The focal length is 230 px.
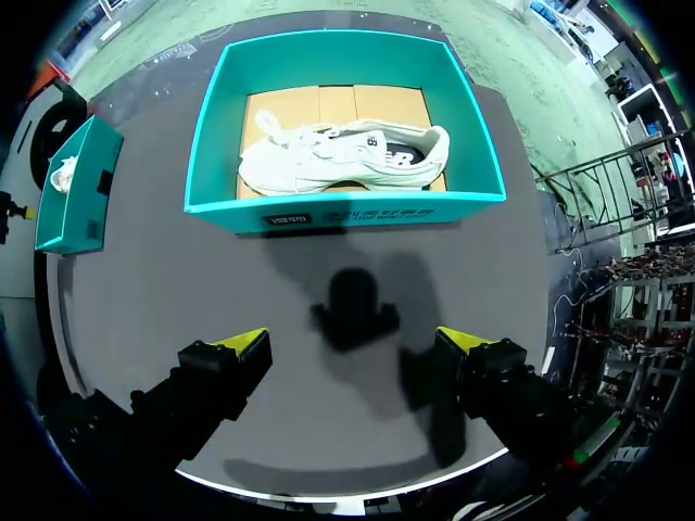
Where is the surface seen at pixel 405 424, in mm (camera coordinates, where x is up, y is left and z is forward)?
(-321, -97, 325)

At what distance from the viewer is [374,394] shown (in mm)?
327

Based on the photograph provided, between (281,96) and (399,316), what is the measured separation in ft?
1.466

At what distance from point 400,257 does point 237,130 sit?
346mm

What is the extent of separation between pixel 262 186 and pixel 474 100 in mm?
322

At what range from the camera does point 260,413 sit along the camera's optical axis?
1.001 ft

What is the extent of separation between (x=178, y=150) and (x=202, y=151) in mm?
224

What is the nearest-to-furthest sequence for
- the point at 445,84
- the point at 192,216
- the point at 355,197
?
the point at 355,197 → the point at 445,84 → the point at 192,216

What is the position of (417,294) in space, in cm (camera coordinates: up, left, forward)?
(-7.0, -10.2, 34.9)

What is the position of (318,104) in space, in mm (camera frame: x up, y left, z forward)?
(265, 62, 357)

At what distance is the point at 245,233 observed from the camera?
0.332 meters

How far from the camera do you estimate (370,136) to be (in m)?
0.258

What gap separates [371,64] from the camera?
0.315 meters

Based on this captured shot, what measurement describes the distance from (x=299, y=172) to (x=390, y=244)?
17.3 centimetres

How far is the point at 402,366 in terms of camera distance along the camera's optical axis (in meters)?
0.336

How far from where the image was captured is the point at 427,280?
352mm

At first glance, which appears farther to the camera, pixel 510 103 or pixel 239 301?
pixel 510 103

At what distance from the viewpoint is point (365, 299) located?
0.341 m

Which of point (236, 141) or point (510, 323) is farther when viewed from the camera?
point (510, 323)

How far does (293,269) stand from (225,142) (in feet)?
0.729

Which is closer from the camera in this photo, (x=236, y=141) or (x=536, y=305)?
(x=236, y=141)

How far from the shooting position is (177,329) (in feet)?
1.002

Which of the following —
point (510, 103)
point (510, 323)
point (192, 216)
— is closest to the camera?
point (192, 216)
